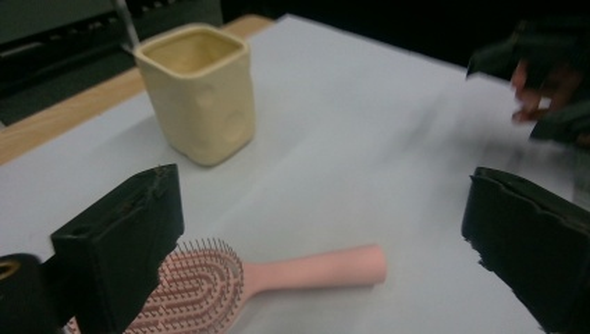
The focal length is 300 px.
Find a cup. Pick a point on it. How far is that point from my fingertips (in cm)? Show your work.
Where the fingertips would meet: pixel (320, 187), depth: about 11.4 cm
Cup: pixel (198, 95), depth: about 25.0 cm
Ahead = object depth - fingertip depth = 25.0 - 11.4 = 13.6 cm
Right of the fingertips: about -9.0 cm
Down from the fingertips: about -6.7 cm
Straight-line distance = sqrt(ahead^2 + right^2 + down^2) = sqrt(13.6^2 + (-9.0)^2 + (-6.7)^2) = 17.6 cm
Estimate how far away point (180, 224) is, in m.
0.090
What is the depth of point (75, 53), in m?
1.732
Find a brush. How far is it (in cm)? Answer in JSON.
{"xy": [306, 270], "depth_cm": 22.4}
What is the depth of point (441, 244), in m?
0.270
